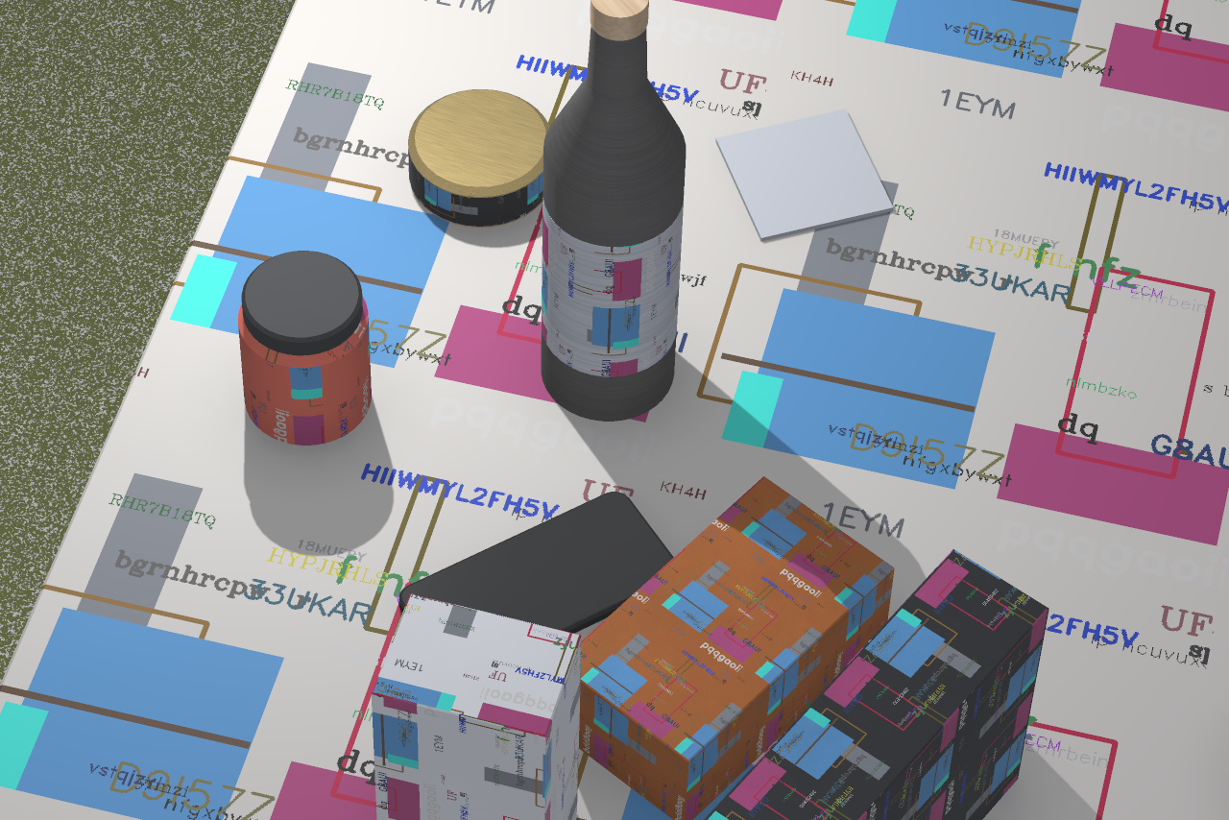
[request] Looking at this photo, what's the depth of the box at x=726, y=648 in feet?
[reply] About 6.8 ft.
[request] Work out how far the phone at x=557, y=567 is from the camera's viewpoint. (Unit: feet)
[reply] About 7.1 ft.
[request] How far is the can at x=478, y=157 from me, looking through this camera in feet?
[reply] About 7.6 ft.
[request] What's the distance from my viewpoint to the spot at pixel x=566, y=795 in feet?
[reply] About 6.7 ft.
